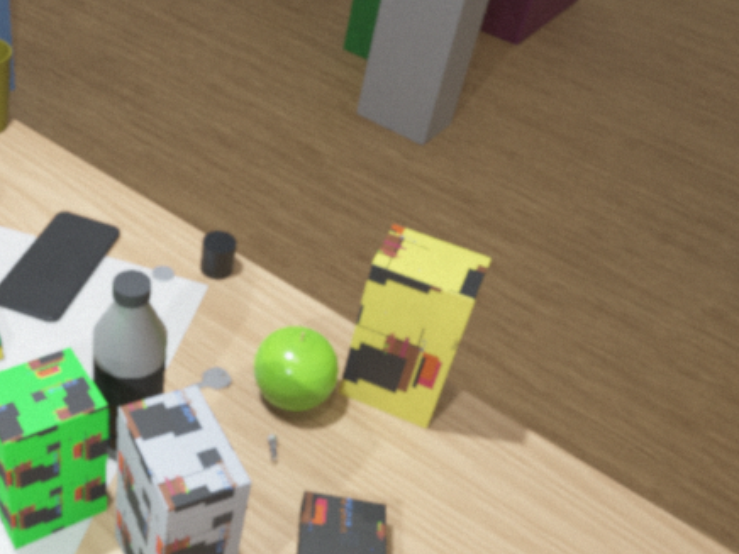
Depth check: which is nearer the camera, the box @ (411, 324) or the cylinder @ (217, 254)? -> The box
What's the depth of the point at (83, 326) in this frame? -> About 89.0cm
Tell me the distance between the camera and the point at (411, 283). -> About 78.7cm
